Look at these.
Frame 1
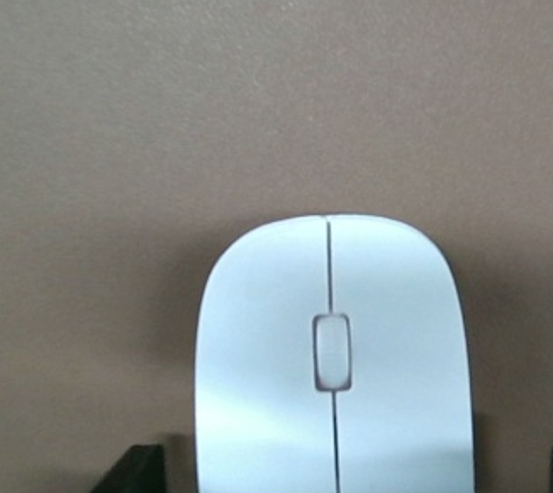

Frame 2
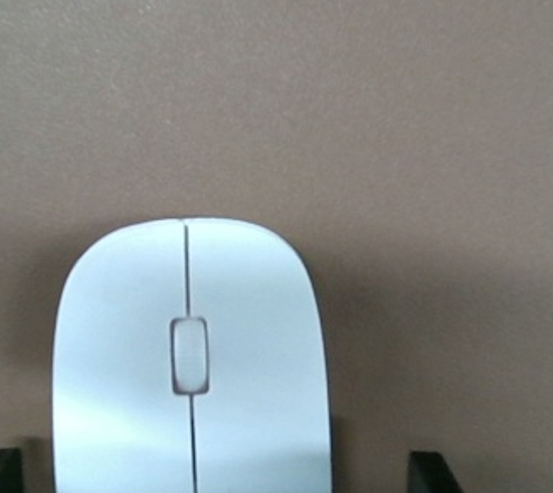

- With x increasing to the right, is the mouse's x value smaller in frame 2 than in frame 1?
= yes
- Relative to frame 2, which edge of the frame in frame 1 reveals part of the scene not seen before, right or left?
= left
